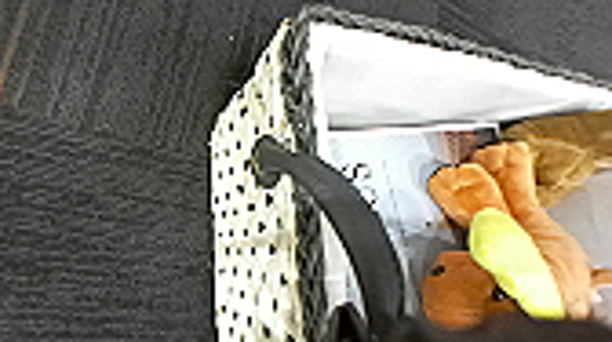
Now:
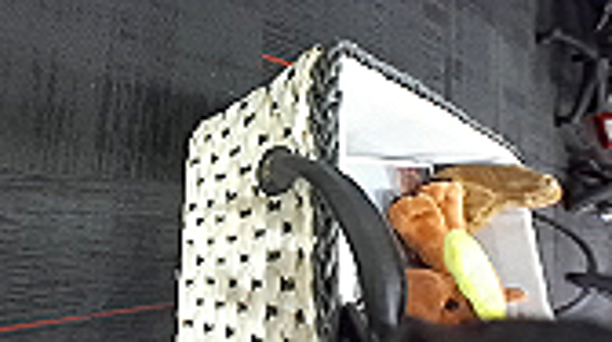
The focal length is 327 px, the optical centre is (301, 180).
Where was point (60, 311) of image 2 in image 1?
out of view
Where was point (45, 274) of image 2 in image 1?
[126, 288]
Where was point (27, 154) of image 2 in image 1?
[135, 117]
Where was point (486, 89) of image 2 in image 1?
out of view
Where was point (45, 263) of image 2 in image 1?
[129, 272]
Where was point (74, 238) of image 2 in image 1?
[171, 243]
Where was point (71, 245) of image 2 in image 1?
[165, 252]
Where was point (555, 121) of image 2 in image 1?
out of view
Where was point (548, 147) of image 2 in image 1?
out of view
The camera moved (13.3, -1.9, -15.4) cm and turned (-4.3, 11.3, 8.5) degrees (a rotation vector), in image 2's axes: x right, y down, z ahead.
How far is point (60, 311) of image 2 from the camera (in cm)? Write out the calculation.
Match in image 1: out of view, so can't triangulate
Estimated depth: about 42.7 cm
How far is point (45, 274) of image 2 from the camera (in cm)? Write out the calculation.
Match in image 1: (126, 288)
Lens distortion: small
Corrected for the turn = (126, 288) rotated by (4.3, -11.3, -8.5) degrees = (58, 306)
Disparity in y = 306 - 274 = 32 px
Pixels from centre = 306 - 180 = 126 px
Depth = (focal length * move down - pixels from centre * move ahead) / disparity = (327 * (-1.9) - 126 * (-15.4)) / 32 = (-621.3 - (-1940.4)) / 32 = 1319.1 / 32 = 41.2 cm
